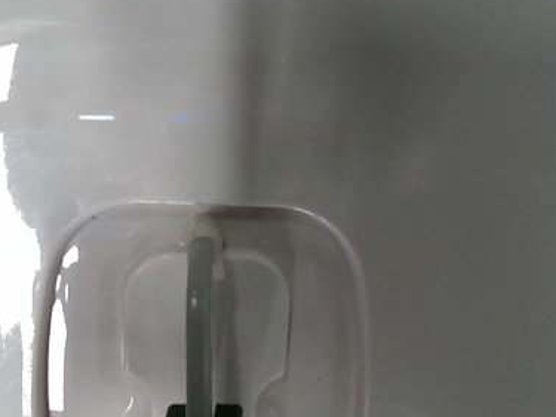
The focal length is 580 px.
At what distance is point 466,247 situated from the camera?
0.170m

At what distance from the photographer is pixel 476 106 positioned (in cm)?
16.3

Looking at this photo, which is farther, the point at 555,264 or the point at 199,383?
the point at 555,264

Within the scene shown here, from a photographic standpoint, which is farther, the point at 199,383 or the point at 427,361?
the point at 427,361

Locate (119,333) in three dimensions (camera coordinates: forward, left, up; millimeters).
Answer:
(155, 44, -34)

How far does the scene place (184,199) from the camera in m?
0.153

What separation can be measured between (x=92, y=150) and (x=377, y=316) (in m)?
0.093

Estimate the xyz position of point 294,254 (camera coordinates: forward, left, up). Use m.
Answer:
(0.159, -0.004, -0.013)

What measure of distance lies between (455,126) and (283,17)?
0.056m

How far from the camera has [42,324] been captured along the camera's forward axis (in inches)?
6.08

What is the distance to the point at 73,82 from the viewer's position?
147 millimetres

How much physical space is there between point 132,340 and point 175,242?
1.19 inches

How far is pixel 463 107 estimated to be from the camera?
0.162 m

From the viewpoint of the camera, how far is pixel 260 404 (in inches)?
6.48

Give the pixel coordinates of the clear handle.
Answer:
(202, 307)

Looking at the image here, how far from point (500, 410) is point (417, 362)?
1.27 inches

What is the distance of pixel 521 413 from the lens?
182mm
